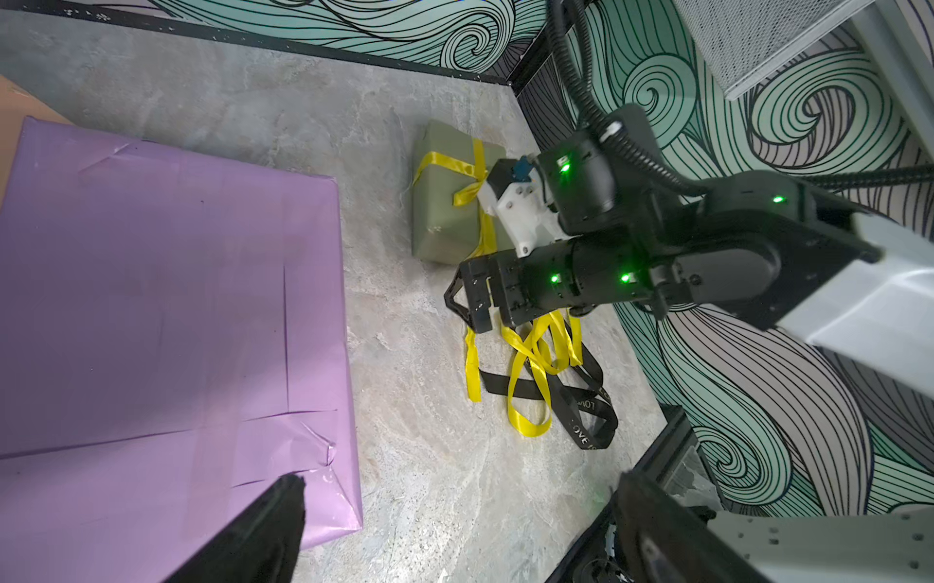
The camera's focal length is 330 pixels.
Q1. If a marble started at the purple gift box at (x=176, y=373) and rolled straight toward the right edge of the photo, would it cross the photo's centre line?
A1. yes

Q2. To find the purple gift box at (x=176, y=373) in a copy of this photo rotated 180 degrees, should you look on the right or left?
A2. right

